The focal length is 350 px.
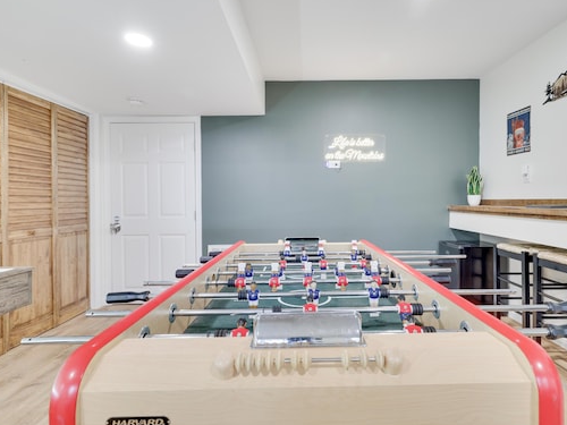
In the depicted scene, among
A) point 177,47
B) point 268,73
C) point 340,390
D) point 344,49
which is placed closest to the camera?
point 340,390

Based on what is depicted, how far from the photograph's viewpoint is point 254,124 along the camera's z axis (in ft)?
13.2

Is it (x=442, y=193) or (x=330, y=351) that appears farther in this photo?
(x=442, y=193)

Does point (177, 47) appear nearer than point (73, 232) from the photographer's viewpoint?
Yes

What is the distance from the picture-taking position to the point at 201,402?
0.62m

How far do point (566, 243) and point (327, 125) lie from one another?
2.58m

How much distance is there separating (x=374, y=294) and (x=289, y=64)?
281cm

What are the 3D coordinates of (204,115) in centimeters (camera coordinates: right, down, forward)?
(-89, -112, 404)

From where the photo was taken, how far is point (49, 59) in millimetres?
2529

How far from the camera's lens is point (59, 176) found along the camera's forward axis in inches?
141

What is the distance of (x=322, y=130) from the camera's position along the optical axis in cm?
397

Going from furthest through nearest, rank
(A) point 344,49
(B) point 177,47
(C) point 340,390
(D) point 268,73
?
(D) point 268,73 → (A) point 344,49 → (B) point 177,47 → (C) point 340,390

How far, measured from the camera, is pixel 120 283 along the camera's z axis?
417cm

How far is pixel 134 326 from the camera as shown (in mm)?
950

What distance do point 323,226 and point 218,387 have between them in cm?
343

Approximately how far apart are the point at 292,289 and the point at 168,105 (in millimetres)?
2714

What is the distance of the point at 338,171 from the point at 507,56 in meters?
2.02

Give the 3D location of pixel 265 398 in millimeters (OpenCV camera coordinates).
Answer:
(-29, 327, 620)

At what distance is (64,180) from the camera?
12.0 ft

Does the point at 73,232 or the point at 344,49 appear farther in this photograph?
the point at 73,232

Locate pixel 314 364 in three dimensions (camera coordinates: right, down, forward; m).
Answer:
(0.06, 0.29, 0.66)

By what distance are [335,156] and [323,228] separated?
0.84m

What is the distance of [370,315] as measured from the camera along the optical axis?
1.37 metres
